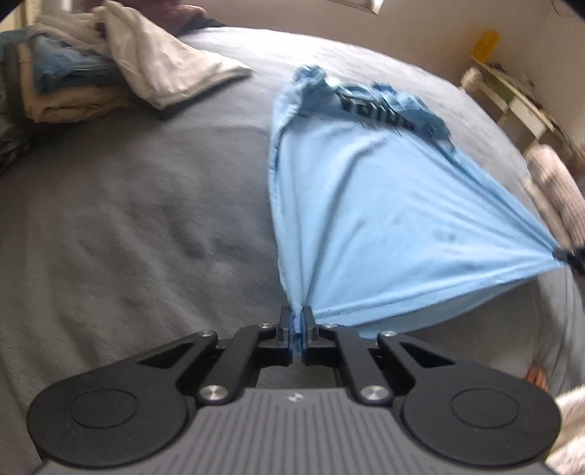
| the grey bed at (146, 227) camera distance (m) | 0.228 |
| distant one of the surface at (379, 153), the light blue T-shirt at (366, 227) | surface at (379, 153) |
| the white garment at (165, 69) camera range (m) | 0.309 |
